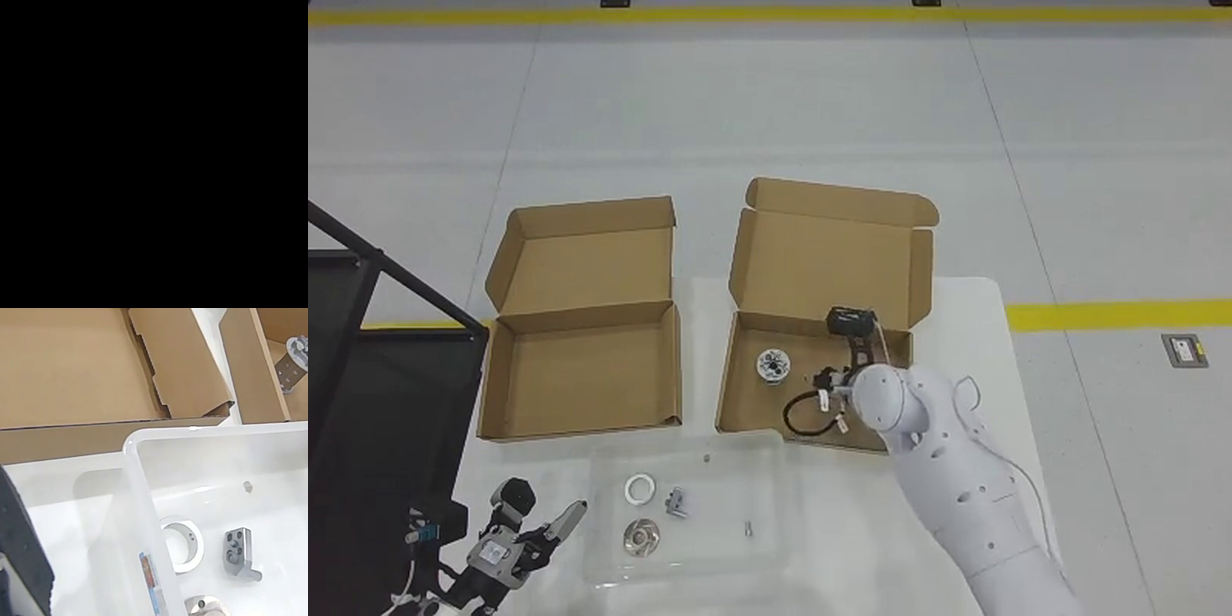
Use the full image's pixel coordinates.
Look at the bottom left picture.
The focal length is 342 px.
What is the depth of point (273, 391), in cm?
35.1
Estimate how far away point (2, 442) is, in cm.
24.0
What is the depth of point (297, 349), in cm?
41.3
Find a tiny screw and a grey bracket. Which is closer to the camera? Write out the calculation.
Tiny screw: at (247, 485), depth ~ 36.7 cm
Grey bracket: at (240, 553), depth ~ 31.1 cm
Comparison: 31.1 < 36.7
Closer to the camera: grey bracket
